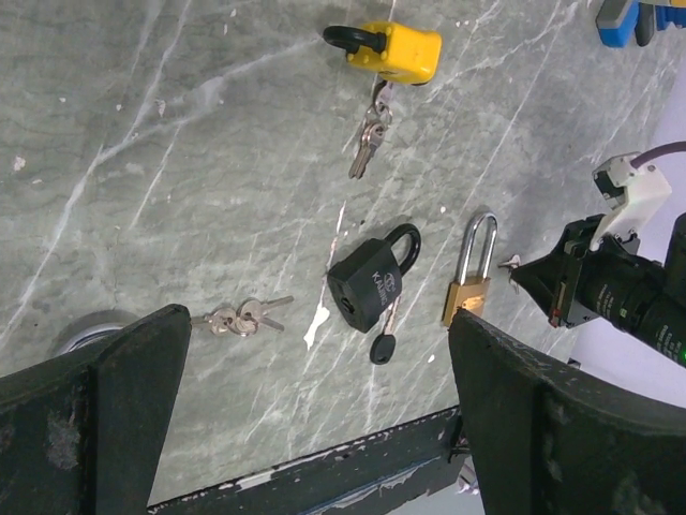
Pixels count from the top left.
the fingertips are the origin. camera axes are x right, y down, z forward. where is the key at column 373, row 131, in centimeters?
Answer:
(3.1, -10.6, 16.7)
